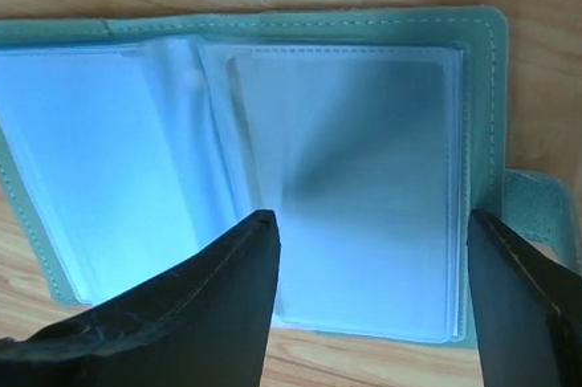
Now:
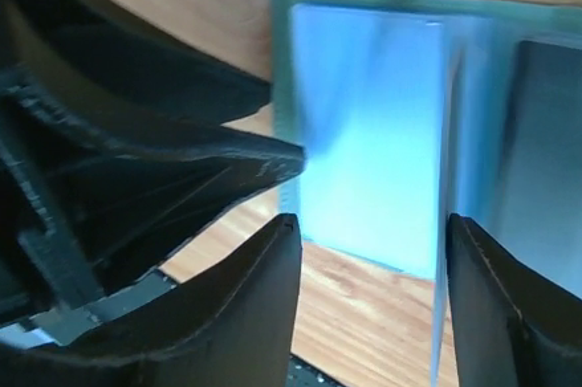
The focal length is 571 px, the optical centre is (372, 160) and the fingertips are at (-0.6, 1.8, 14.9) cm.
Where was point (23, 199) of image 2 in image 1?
out of view
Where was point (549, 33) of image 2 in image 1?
[255, 47]
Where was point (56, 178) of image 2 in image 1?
out of view
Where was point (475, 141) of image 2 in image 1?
[217, 169]
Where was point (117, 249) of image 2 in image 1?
out of view
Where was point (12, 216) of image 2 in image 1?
out of view
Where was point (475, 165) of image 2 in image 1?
[225, 193]
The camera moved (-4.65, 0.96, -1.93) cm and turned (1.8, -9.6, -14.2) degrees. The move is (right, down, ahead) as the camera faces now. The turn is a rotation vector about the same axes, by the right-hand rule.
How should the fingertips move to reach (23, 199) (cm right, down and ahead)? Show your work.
In image 1: out of view, so can't triangulate
Estimated depth ≈ 13.4 cm
Right of the camera = (x − centre x) × depth / focal length = (23 − 372) × 13.4 / 571 = -8.2 cm
Down from the camera = (y − centre y) × depth / focal length = (199 − 160) × 13.4 / 571 = 0.9 cm
From the fingertips = (right, down, depth) − fingertips = (-8.2, 0.9, 13.4) − (-0.6, 1.8, 14.9) = (-7.6, -0.9, -1.5) cm
Between the fingers? no
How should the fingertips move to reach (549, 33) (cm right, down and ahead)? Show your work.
In image 1: (255, 47)
Lens distortion: small
Without the rotation = (255, 47) rotated by (-1.8, 9.6, 14.2) degrees = (380, 54)
Disparity in x = 380 − 549 = -169 px
Pixels from centre = 380 − 372 = 8 px
Depth = (focal length × move right − pixels from centre × move ahead) / disparity = (571 × (-4.65) − 8 × (-1.93)) / (-169) = (-2655.15 − (-15.44)) / (-169) = -2639.71 / (-169) = 15.6 cm
Right of the camera = (x − centre x) × depth / focal length = (549 − 372) × 15.6 / 571 = 4.8 cm
Down from the camera = (y − centre y) × depth / focal length = (33 − 160) × 15.6 / 571 = -3.5 cm
From the fingertips = (right, down, depth) − fingertips = (4.8, -3.5, 15.6) − (-0.6, 1.8, 14.9) = (5.4, -5.3, 0.7) cm
Between the fingers? no
